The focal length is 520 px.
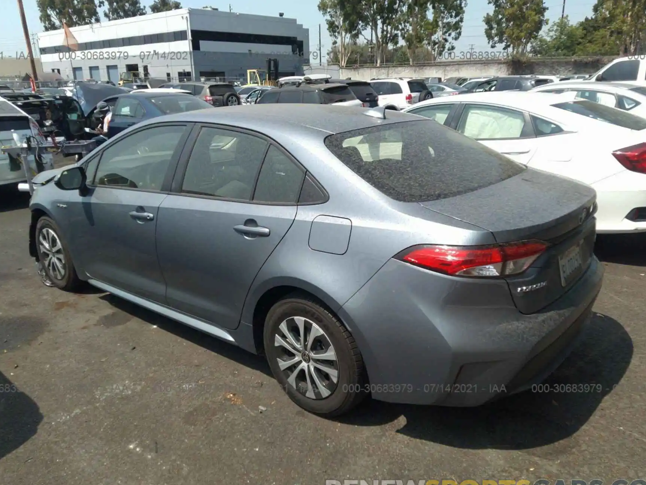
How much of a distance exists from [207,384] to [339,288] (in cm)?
130

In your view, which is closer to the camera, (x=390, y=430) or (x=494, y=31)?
(x=390, y=430)

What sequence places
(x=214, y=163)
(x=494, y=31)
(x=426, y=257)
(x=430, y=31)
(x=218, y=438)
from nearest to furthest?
(x=426, y=257) → (x=218, y=438) → (x=214, y=163) → (x=430, y=31) → (x=494, y=31)

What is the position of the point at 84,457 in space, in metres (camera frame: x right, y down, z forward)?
(-1.22, 1.10, 2.70)

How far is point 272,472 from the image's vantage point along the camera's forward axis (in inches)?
99.5

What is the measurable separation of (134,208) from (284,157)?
1.33m

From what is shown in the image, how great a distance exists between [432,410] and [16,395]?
8.38ft

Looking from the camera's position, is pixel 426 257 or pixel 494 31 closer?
pixel 426 257

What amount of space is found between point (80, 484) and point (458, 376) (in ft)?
6.13

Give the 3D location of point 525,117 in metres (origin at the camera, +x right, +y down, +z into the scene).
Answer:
(2.13, -1.32, 5.49)

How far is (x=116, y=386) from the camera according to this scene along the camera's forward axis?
3.33 metres

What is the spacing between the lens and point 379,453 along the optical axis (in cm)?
264

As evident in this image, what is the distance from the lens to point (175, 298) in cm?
354

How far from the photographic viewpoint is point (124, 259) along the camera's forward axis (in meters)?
3.87

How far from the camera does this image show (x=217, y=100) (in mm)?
19697

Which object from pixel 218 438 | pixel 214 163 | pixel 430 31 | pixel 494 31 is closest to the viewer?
pixel 218 438

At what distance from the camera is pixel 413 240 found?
94.0 inches

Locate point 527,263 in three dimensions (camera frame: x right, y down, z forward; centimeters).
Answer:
(94, 10, 238)

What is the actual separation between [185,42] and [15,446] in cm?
6660

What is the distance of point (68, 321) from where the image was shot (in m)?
4.30

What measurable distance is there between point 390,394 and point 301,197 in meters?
1.13

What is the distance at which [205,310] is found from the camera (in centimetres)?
336
